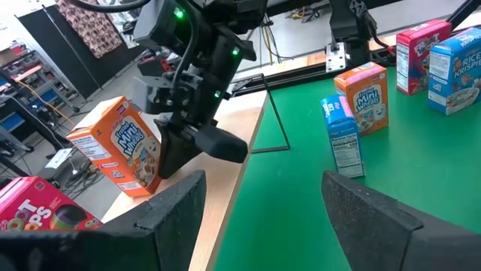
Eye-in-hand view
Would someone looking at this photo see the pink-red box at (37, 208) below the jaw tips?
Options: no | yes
yes
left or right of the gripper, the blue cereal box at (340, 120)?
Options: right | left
right
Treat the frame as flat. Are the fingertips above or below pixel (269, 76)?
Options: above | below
below
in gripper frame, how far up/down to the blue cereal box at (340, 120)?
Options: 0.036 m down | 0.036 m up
0.036 m down
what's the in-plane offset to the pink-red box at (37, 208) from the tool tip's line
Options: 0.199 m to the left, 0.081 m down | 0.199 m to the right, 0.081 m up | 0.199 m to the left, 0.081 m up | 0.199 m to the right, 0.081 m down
0.199 m to the left, 0.081 m down
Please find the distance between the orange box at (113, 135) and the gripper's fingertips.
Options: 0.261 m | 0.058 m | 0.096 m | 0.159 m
0.261 m
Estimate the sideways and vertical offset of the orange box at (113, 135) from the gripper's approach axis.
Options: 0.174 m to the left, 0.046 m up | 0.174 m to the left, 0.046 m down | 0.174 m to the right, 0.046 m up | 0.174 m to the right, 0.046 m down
0.174 m to the left, 0.046 m down
